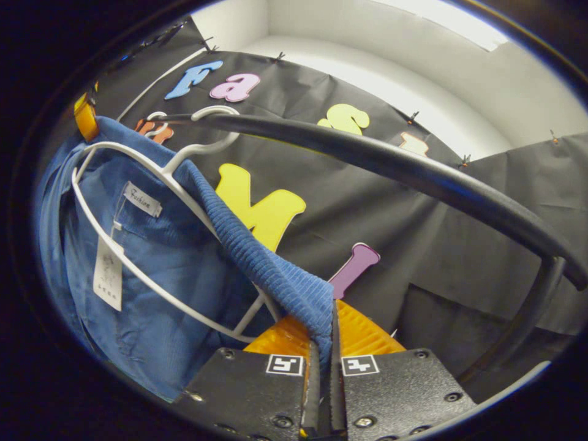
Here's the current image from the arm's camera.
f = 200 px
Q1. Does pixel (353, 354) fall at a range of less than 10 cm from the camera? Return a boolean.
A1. true

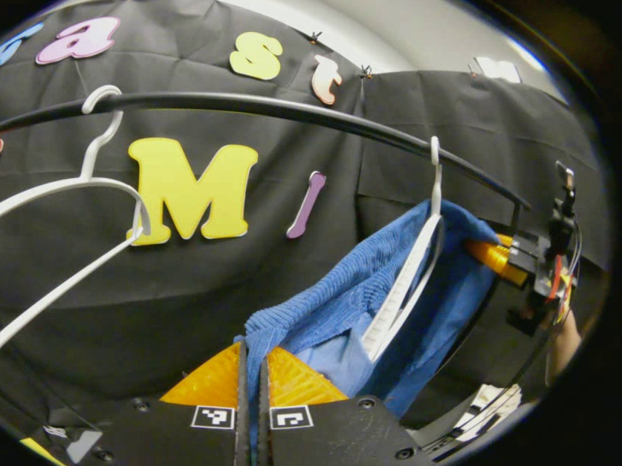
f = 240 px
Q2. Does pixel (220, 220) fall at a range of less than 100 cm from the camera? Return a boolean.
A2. true

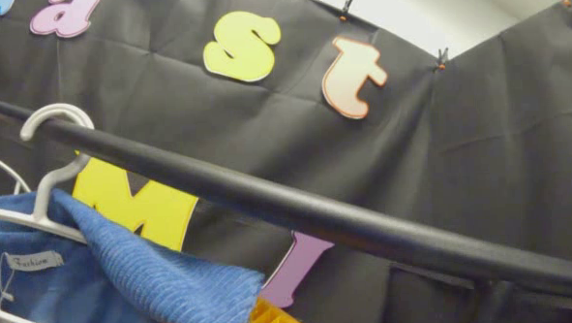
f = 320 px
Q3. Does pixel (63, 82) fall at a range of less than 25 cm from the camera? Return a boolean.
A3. false

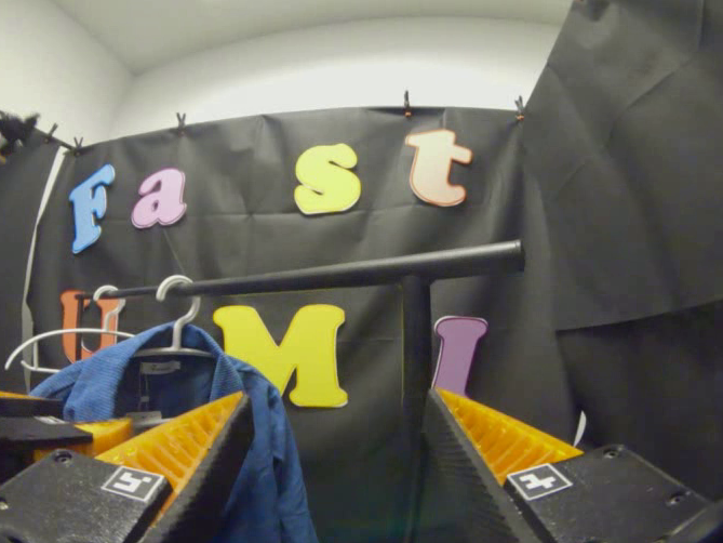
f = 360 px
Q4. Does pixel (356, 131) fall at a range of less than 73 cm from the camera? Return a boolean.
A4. false

